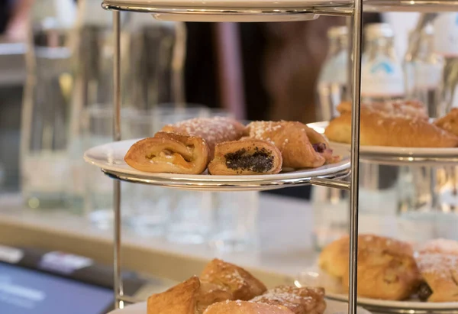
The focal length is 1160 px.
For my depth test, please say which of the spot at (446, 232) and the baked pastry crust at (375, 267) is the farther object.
spot at (446, 232)
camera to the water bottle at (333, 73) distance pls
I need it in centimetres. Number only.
164
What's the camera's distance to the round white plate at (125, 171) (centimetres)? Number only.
94
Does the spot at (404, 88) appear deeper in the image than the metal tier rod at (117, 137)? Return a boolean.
True
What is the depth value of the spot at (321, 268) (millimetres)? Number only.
1161
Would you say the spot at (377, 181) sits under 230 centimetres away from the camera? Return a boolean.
True
